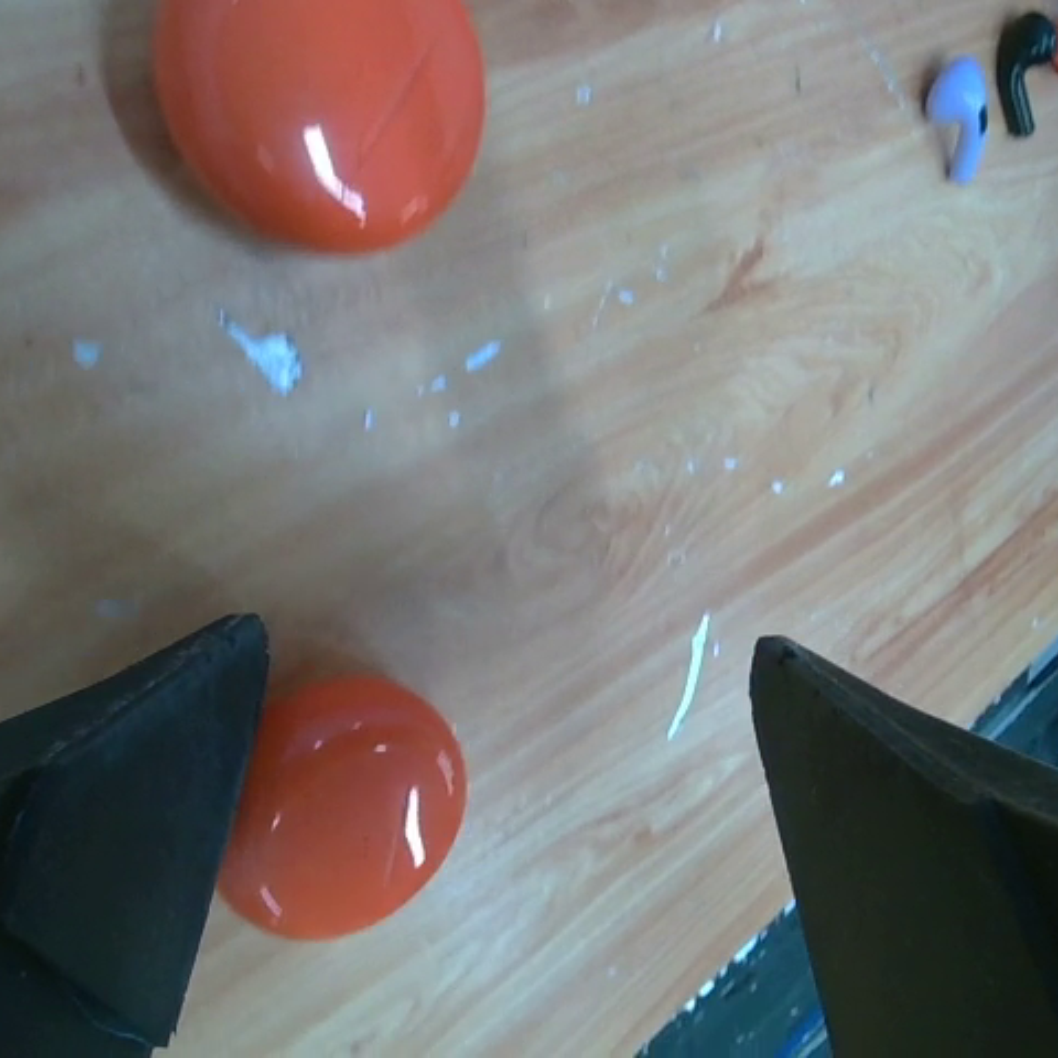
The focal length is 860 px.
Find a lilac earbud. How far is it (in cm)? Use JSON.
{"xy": [959, 89], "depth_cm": 21.7}
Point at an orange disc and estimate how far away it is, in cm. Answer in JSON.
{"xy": [327, 115], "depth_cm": 11.9}
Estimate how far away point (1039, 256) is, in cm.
28.0
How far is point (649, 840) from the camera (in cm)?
23.2
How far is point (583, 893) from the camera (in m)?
0.22
